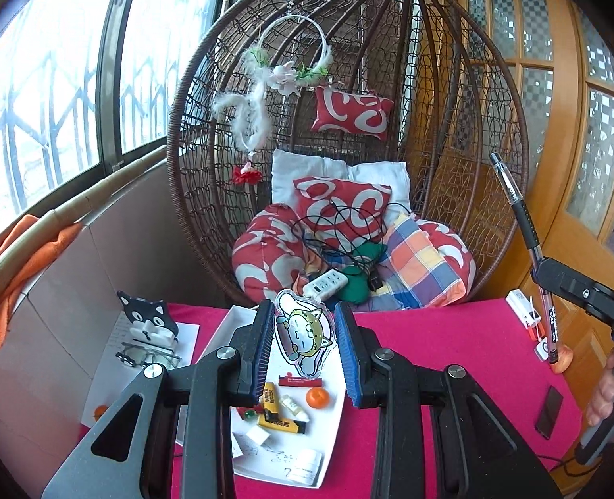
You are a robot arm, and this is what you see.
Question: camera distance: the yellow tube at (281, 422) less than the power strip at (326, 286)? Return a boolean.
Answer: true

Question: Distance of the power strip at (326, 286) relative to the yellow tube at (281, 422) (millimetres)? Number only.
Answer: 341

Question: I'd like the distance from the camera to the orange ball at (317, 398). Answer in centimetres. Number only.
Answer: 35.3

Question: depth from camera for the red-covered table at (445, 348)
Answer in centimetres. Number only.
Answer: 48.0

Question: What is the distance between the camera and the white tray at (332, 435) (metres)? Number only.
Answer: 0.298

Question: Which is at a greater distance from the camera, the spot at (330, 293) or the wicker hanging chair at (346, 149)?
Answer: wicker hanging chair at (346, 149)

